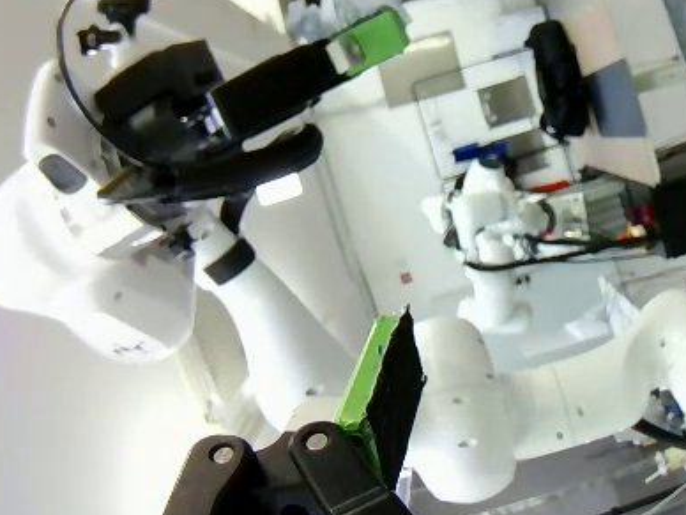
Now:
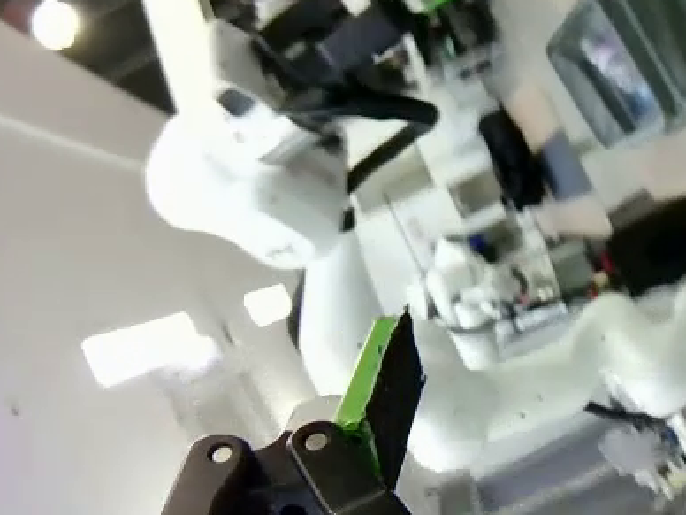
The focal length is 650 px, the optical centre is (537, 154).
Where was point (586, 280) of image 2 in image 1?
[619, 227]
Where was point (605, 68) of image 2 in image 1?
out of view
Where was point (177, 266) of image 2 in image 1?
hidden
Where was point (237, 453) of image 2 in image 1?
on the gripper
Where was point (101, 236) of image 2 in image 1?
hidden
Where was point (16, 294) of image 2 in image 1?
out of view
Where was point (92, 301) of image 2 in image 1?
hidden
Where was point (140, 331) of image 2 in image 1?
hidden
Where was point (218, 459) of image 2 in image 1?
on the gripper
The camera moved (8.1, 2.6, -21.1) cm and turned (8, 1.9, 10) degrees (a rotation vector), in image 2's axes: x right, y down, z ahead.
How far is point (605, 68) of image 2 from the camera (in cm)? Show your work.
In image 1: out of view, so can't triangulate
Depth by eye ~ 98.3 cm
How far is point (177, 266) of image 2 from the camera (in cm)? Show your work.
In image 1: hidden, so can't triangulate
Depth by eye ~ 302.0 cm
